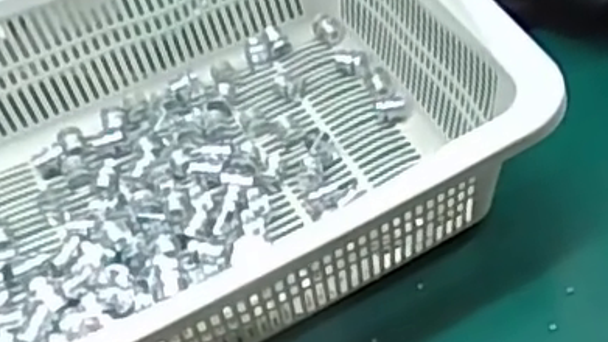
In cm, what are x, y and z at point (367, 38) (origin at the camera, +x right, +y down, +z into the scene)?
(3.7, -7.6, 54.0)

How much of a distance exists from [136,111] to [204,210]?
9.1 cm

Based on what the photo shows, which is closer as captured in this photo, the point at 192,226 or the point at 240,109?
the point at 192,226

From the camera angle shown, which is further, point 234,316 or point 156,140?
point 156,140

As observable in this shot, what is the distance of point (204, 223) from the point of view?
47.5cm

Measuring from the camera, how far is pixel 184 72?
0.55 m

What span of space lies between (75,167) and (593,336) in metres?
0.28

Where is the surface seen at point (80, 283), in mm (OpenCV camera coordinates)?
(-99, 51, 447)

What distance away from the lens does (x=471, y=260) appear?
44.4cm

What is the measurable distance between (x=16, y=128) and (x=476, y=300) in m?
0.28

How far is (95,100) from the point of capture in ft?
1.80

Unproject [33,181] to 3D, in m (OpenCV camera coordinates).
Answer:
(-0.139, 0.005, 0.524)

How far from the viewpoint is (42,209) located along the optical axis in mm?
506

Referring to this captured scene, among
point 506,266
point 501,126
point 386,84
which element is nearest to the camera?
point 501,126

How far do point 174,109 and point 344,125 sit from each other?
3.77 inches

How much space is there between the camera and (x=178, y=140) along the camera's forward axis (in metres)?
0.52

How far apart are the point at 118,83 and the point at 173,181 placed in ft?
0.28

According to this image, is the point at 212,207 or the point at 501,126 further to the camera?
the point at 212,207

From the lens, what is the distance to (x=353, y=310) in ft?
1.44

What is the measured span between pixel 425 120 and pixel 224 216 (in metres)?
0.12

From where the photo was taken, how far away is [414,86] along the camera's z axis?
50.7 centimetres

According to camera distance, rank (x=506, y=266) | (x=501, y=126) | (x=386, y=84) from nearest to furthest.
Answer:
1. (x=501, y=126)
2. (x=506, y=266)
3. (x=386, y=84)

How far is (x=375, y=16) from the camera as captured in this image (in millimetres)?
529
